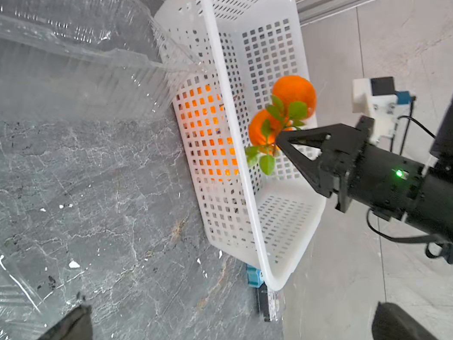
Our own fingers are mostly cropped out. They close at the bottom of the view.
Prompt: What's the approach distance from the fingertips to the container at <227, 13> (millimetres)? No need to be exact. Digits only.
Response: 405

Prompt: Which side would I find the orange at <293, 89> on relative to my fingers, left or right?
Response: right

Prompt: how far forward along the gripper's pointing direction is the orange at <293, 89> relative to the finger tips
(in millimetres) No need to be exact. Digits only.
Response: 282

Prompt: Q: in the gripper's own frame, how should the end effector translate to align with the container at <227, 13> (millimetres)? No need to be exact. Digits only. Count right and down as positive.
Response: [-13, -77]

